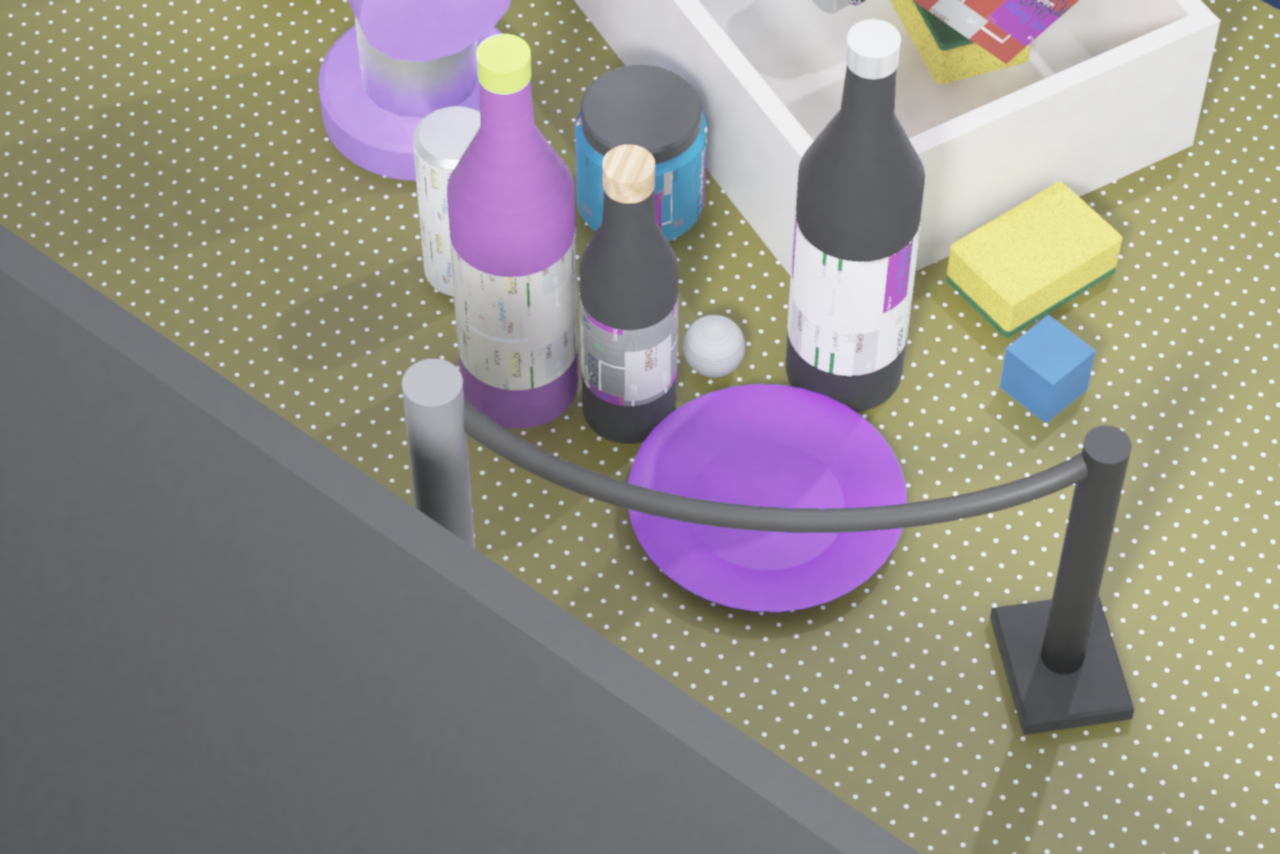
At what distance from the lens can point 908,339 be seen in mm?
1939

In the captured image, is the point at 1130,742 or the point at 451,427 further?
the point at 1130,742

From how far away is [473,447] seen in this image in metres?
1.886

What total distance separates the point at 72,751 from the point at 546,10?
62.8cm

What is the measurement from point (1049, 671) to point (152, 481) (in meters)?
0.575

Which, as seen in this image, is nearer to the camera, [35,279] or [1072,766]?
[35,279]

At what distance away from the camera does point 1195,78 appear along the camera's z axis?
6.499 ft

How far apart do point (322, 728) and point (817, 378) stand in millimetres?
469

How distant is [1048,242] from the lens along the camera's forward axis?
1940 mm

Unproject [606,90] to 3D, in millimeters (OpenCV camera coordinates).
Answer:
(-22, -219, 1942)

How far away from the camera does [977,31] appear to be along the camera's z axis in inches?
78.08

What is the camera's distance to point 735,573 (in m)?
1.818

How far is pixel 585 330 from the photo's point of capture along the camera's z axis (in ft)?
5.975

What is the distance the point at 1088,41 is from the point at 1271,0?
1.046 ft

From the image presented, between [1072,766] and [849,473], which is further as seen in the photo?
[849,473]

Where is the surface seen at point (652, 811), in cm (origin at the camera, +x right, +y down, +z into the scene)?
(0.6, 17.4, 134.5)

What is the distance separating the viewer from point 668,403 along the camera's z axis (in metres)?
1.875
